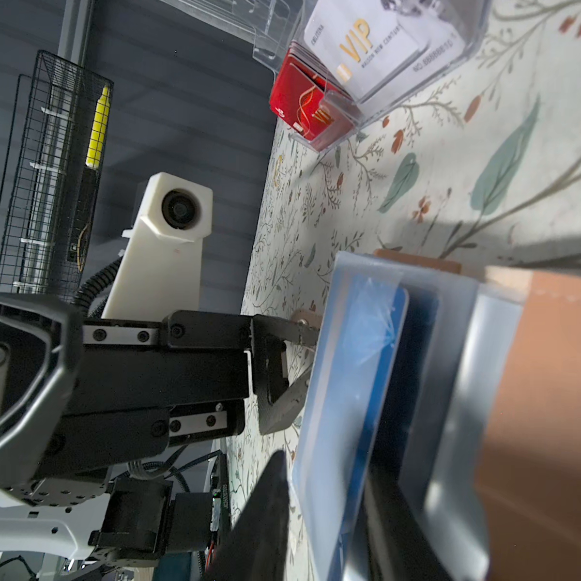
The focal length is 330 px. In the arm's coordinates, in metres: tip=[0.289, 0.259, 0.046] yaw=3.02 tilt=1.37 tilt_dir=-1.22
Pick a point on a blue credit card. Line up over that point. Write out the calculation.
Blue credit card: pixel (358, 376)
Where the gripper would land: (331, 469)
Gap right in the picture ~ 0.020 m
Gap up in the picture ~ 0.020 m
Picture right, in the arm's axes = (cos(yaw), sin(yaw)) = (cos(3.02), sin(3.02)) = (-0.993, 0.121)
Picture up, in the arm's axes = (-sin(yaw), cos(yaw)) = (-0.121, -0.993)
Move = gap right * picture right + gap up * picture up = 0.020 * (-0.993, 0.121) + 0.020 * (-0.121, -0.993) = (-0.022, -0.017) m
Goal = tip + move = (0.289, 0.259) + (-0.022, -0.017) = (0.267, 0.242) m
Distance to move = sqrt((-0.022)**2 + (-0.017)**2) = 0.028 m
Lined up before the move (within 0.02 m)? 0.028 >= 0.02, so no
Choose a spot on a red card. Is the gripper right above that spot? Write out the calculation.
Red card: pixel (302, 100)
Where the gripper would land: (331, 469)
Gap right in the picture ~ -0.023 m
Gap up in the picture ~ 0.221 m
Picture right, in the arm's axes = (cos(yaw), sin(yaw)) = (cos(3.02), sin(3.02)) = (-0.993, 0.121)
Picture up, in the arm's axes = (-sin(yaw), cos(yaw)) = (-0.121, -0.993)
Move = gap right * picture right + gap up * picture up = -0.023 * (-0.993, 0.121) + 0.221 * (-0.121, -0.993) = (-0.004, -0.222) m
Goal = tip + move = (0.289, 0.259) + (-0.004, -0.222) = (0.285, 0.037) m
Distance to move = sqrt((-0.004)**2 + (-0.222)**2) = 0.222 m
Lined up (within 0.02 m)? 0.222 >= 0.02, so no
